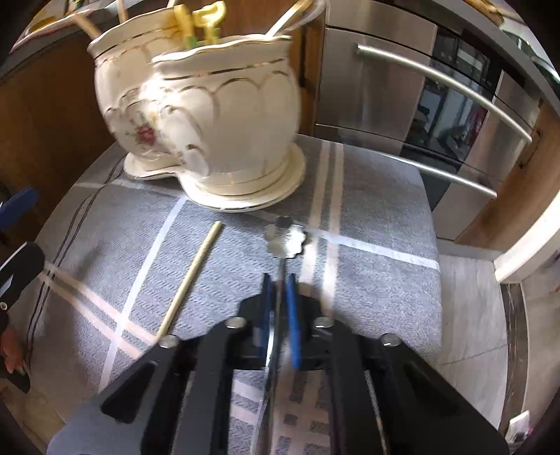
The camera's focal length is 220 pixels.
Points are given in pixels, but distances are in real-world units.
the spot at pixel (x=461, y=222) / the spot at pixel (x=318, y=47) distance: 0.666 m
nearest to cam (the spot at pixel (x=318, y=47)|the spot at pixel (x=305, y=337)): The spot at pixel (x=305, y=337)
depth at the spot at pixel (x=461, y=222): 0.525 m
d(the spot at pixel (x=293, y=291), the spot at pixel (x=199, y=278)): 0.064 m
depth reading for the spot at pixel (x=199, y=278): 0.133 m
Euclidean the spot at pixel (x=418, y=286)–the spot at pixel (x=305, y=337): 0.102 m
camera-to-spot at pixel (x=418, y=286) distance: 0.126 m
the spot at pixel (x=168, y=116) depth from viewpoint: 0.092 m
